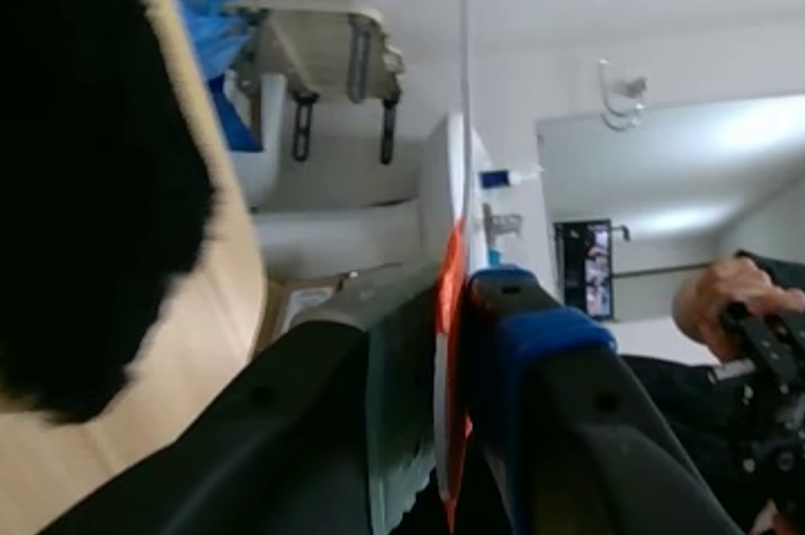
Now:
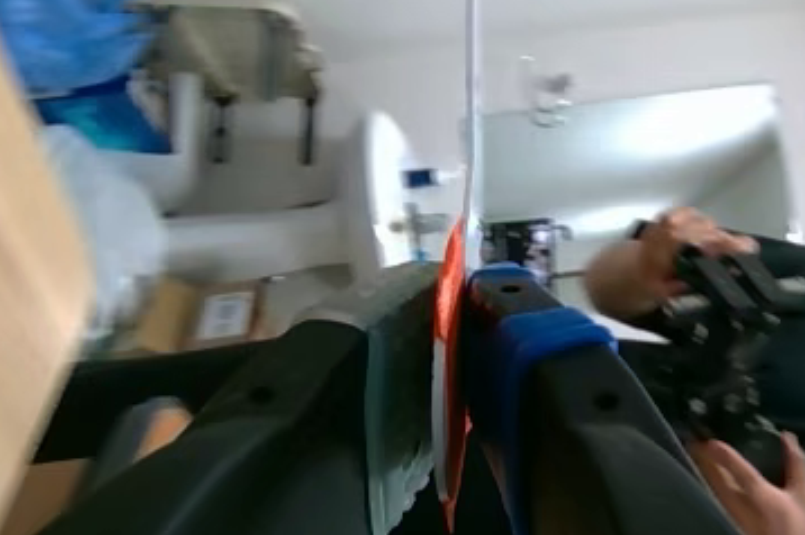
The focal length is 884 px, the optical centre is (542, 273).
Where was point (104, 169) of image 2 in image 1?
hidden
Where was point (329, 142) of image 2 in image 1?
[408, 143]
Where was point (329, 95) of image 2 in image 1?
[408, 97]
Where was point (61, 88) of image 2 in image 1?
hidden
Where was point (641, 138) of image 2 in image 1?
[714, 142]
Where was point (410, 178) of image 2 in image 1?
[485, 179]
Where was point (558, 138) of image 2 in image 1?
[631, 140]
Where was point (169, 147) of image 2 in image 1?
[259, 145]
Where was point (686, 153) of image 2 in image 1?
[758, 158]
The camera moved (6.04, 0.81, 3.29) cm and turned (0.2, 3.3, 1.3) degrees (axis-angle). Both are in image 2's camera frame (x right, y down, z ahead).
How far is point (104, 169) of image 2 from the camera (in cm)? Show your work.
Match in image 1: hidden, so can't triangulate
Estimated depth ≈ 198.6 cm
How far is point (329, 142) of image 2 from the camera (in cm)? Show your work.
Match in image 1: (408, 143)
Lens distortion: small
Corrected for the turn = (408, 143) rotated by (-0.2, -3.3, -1.3) degrees = (353, 148)
Shift in x = 353 − 329 = 24 px
Pixels from centre = 353 − 542 = -189 px
Depth = (focal length × move right − pixels from centre × move ahead) ÷ shift = (884 × 6.04 − (-189) × 3.29) ÷ 24 = (5339.36 − (-621.81)) ÷ 24 = 5961.17 ÷ 24 = 248.4 cm
